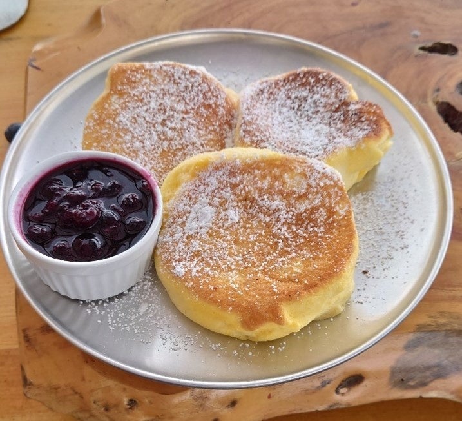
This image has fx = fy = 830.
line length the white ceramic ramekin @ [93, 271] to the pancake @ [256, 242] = 95 mm
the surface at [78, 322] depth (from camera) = 470 mm
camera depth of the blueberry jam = 448 mm
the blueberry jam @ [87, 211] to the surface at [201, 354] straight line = 102 mm
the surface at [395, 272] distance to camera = 500 mm
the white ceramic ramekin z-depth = 448 mm
